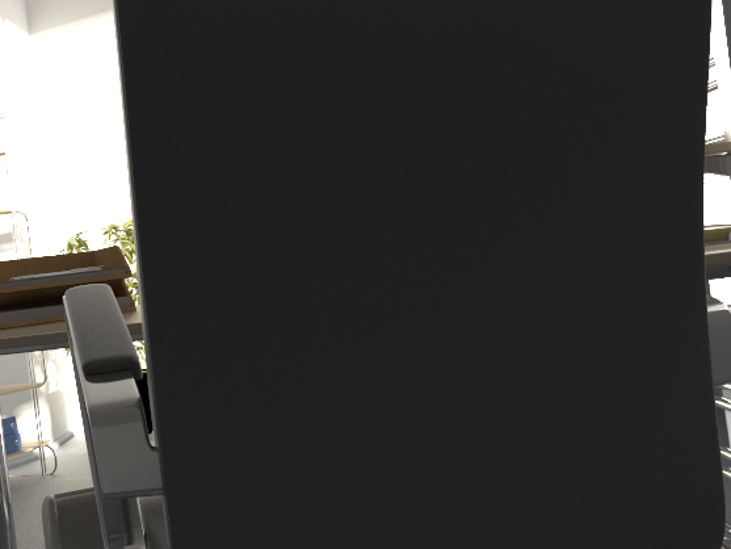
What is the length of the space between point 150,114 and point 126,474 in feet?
0.90

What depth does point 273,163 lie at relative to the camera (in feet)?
2.91

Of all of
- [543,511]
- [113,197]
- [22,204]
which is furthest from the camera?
[113,197]

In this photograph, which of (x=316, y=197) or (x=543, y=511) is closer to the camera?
(x=316, y=197)

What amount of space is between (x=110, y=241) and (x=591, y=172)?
18.7ft

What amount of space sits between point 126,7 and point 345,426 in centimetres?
36

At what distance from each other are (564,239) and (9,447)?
4.34 meters

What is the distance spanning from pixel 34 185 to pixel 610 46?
5567mm

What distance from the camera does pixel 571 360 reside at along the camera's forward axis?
0.99 meters

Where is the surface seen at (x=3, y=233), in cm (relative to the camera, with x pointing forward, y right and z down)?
(559, -167, -20)

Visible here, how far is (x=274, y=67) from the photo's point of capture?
0.86 meters

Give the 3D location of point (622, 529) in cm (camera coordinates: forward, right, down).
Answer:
(101, 22, 22)

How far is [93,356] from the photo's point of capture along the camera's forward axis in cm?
100

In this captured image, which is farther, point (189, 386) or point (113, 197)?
point (113, 197)

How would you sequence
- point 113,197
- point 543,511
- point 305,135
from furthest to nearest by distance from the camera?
point 113,197 → point 543,511 → point 305,135

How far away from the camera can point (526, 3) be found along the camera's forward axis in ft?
2.97

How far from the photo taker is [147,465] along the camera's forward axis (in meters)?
0.92

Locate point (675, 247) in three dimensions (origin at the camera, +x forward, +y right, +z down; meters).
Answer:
(1.01, 0.27, -0.02)

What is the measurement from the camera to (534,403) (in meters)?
0.98

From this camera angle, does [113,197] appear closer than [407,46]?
No

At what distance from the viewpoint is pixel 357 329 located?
94 cm

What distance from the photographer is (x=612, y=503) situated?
3.30ft

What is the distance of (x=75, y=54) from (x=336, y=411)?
5.84 m
